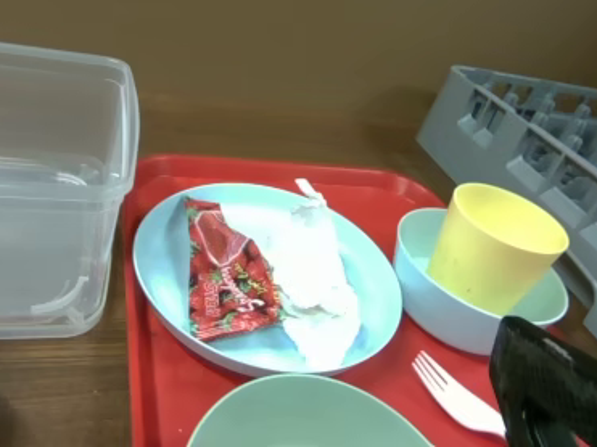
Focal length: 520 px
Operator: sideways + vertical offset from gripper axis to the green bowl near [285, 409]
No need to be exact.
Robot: Right by 1 inch / down by 6 inches
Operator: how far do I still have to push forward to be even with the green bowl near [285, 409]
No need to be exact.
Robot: 4 inches
